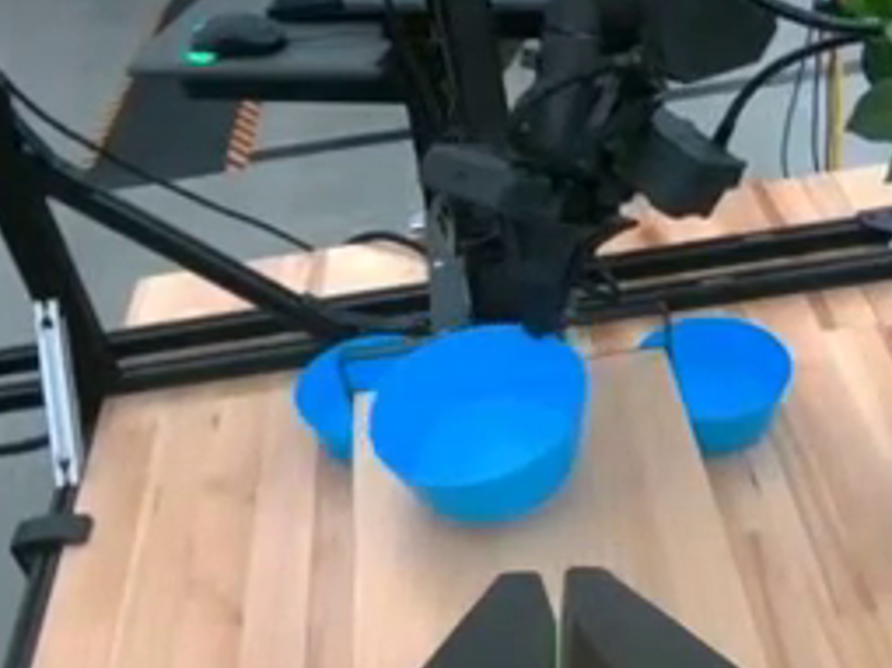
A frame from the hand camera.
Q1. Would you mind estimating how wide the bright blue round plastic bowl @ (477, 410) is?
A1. 114 millimetres

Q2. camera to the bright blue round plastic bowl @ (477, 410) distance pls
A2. 641 millimetres

